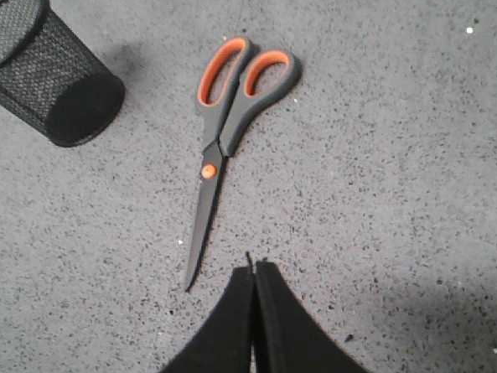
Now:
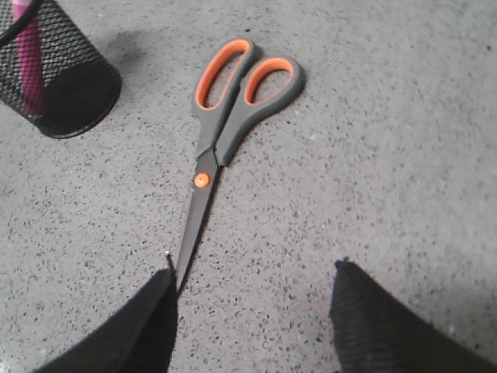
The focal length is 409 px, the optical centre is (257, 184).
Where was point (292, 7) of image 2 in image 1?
[284, 5]
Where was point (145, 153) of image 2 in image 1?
[154, 153]
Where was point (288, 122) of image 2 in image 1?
[288, 110]
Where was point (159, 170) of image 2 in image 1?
[168, 167]
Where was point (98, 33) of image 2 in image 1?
[104, 49]
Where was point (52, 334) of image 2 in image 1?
[77, 329]
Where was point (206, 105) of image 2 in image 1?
[208, 102]
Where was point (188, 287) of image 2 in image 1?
[202, 272]
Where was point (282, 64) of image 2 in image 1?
[277, 57]
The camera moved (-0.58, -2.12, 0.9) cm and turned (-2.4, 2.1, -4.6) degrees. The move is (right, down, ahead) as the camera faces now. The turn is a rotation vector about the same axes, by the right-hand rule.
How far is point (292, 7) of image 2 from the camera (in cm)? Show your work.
Same point in image 1: (284, 5)
Lens distortion: small
Without the rotation = (284, 5) rotated by (2.4, -2.1, 4.6) degrees = (285, -13)
Disparity in y = -13 - 7 = -20 px
Pixels from centre = -13 - 184 = -197 px
Depth = (focal length * move down - pixels from centre * move ahead) / disparity = (409 * (-2.12) - (-197) * 0.9) / (-20) = (-867.08 - (-177.3)) / (-20) = -689.78 / (-20) = 34.5 cm
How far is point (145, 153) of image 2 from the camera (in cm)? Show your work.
Same point in image 1: (154, 153)
Lens distortion: small
Without the rotation = (154, 153) rotated by (2.4, -2.1, 4.6) degrees = (141, 126)
Disparity in y = 126 - 153 = -27 px
Pixels from centre = 126 - 184 = -58 px
Depth = (focal length * move down - pixels from centre * move ahead) / disparity = (409 * (-2.12) - (-58) * 0.9) / (-27) = (-867.08 - (-52.2)) / (-27) = -814.88 / (-27) = 30.2 cm
